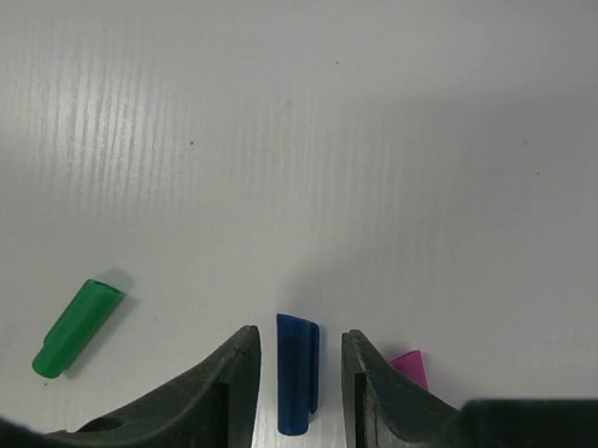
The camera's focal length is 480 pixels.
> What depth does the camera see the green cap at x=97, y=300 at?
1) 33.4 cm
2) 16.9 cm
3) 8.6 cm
2
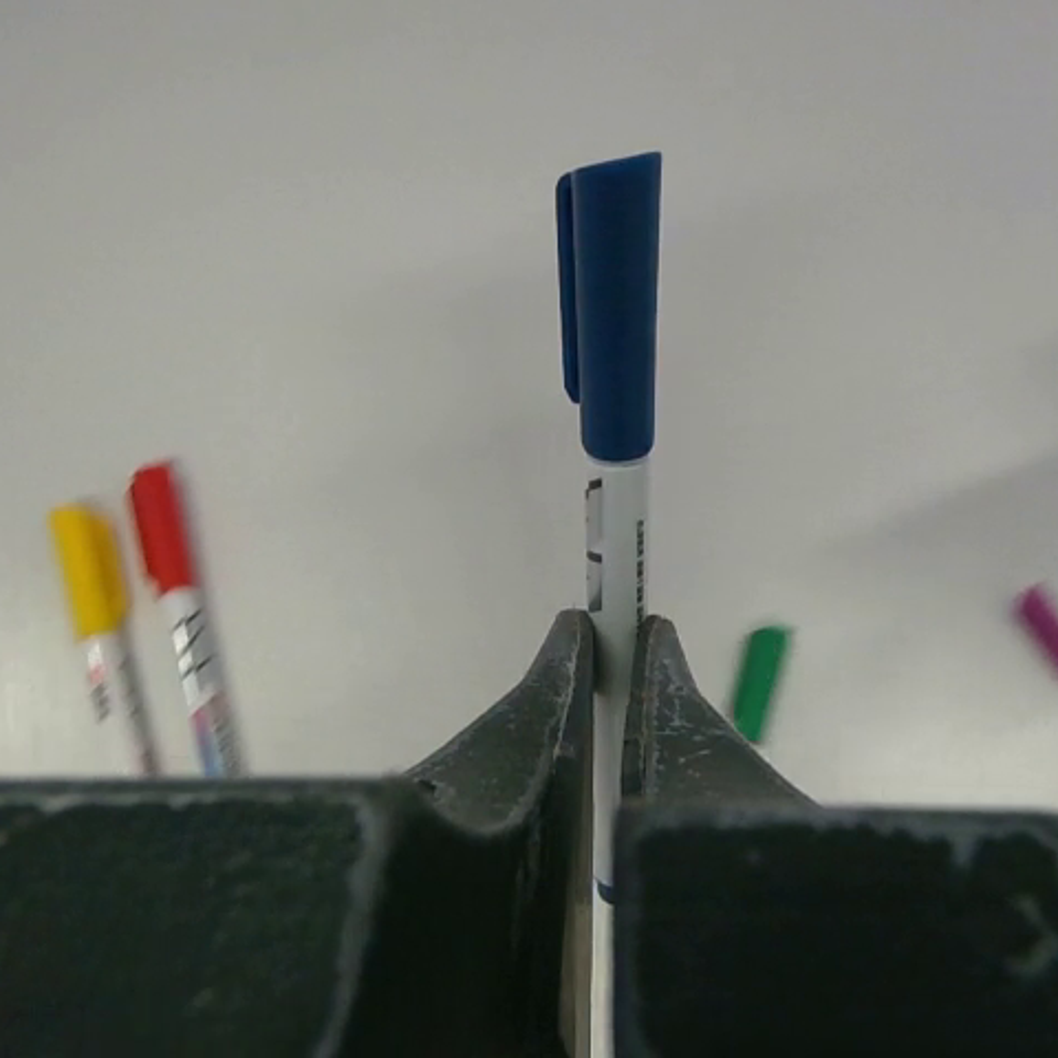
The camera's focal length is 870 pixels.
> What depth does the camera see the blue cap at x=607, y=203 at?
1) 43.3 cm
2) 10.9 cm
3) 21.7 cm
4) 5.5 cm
2
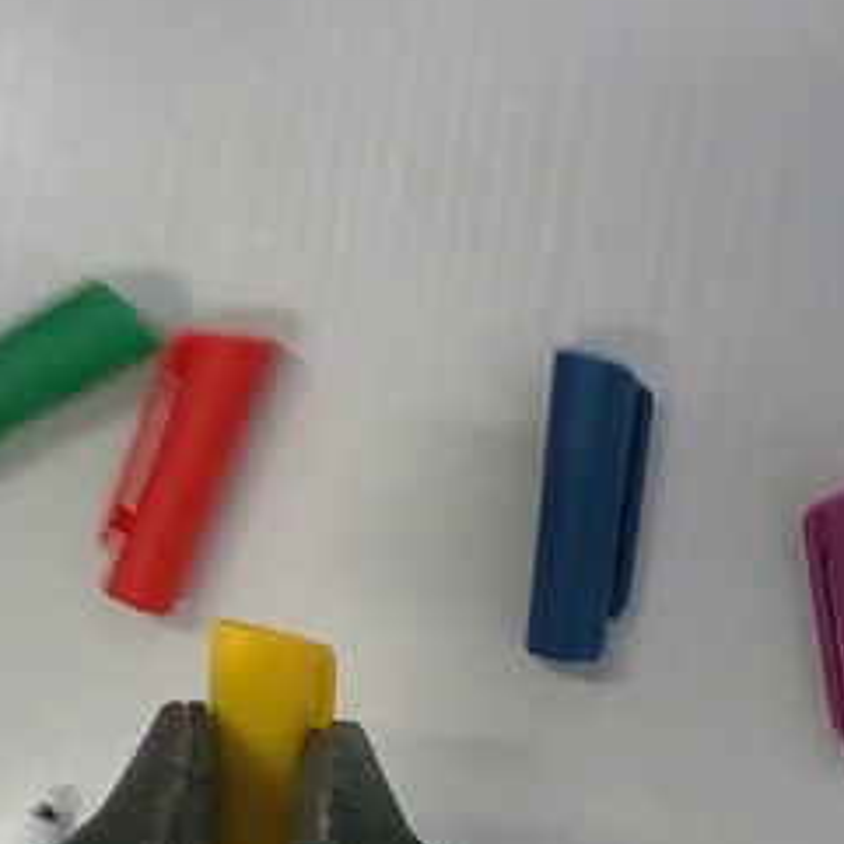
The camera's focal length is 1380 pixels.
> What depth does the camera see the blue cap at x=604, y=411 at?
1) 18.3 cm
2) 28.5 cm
1
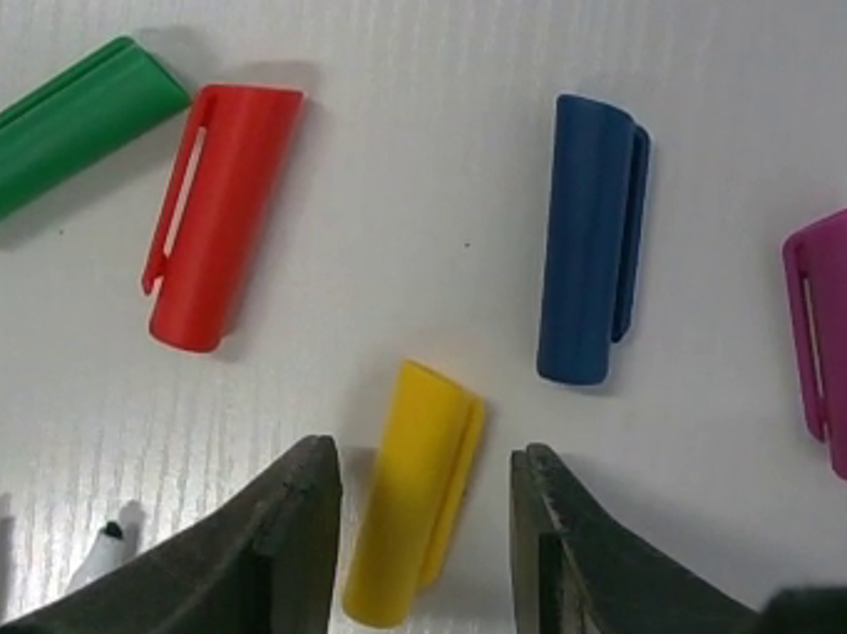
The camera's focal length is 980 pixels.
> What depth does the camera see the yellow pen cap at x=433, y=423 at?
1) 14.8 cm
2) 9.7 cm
1
